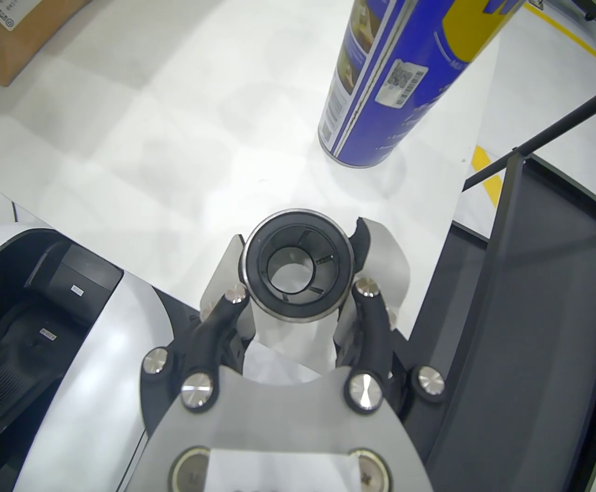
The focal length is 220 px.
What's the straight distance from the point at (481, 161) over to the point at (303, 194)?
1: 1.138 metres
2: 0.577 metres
1
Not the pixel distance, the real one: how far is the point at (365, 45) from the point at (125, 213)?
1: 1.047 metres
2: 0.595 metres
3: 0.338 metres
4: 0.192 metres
4
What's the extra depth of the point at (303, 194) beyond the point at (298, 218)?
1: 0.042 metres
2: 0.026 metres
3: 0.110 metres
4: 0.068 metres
4
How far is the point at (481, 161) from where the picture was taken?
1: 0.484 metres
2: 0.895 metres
2
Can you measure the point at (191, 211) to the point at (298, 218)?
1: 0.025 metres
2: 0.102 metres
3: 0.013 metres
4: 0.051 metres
2
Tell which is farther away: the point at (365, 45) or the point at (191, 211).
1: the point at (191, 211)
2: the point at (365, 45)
1
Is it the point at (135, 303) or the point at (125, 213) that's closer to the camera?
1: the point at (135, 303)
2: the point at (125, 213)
2
